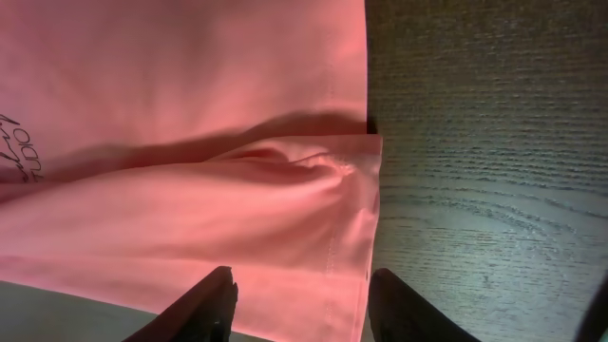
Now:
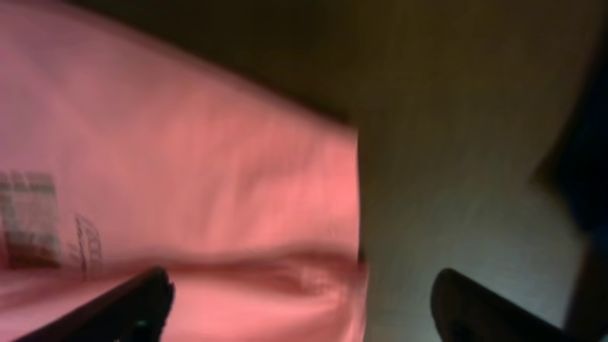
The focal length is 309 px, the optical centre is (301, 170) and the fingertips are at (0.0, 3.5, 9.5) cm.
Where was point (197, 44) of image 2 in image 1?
out of view
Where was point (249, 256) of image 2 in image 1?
[216, 142]
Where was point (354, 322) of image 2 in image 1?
[363, 212]
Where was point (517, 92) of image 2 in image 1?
out of view
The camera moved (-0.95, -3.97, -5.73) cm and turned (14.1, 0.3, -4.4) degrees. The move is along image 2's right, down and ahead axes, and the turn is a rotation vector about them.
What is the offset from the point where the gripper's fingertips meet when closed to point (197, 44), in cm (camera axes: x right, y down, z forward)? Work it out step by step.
Same point in image 1: out of view, so can't triangulate
Depth by eye ≈ 21.0 cm
Right of the camera = (x - centre x) · depth / focal length = (197 - 301) · 21.0 / 309 = -7.1 cm
Down from the camera = (y - centre y) · depth / focal length = (44 - 170) · 21.0 / 309 = -8.6 cm
From the fingertips = (right, down, depth) - fingertips = (-7.1, -8.6, 21.0) - (0.0, 3.5, 9.5) = (-7.1, -12.1, 11.5) cm
Between the fingers? no
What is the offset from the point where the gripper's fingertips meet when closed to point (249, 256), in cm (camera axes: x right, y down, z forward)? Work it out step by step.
Same point in image 1: (216, 142)
Lens distortion: small
Corrected for the turn = (216, 142) rotated by (-14.1, -0.3, 4.4) degrees = (213, 212)
Shift in y = 212 - 256 = -44 px
Pixels from centre = 212 - 170 = 42 px
Depth = (focal length · move down - pixels from centre · move ahead) / shift = (309 · (-3.97) - 42 · (-5.73)) / (-44) = (-1226.73 - (-240.66)) / (-44) = -986.07 / (-44) = 22.4 cm
Right of the camera = (x - centre x) · depth / focal length = (249 - 301) · 22.4 / 309 = -3.8 cm
Down from the camera = (y - centre y) · depth / focal length = (256 - 170) · 22.4 / 309 = 6.2 cm
From the fingertips = (right, down, depth) - fingertips = (-3.8, 6.2, 22.4) - (0.0, 3.5, 9.5) = (-3.8, 2.7, 12.9) cm
Between the fingers? no
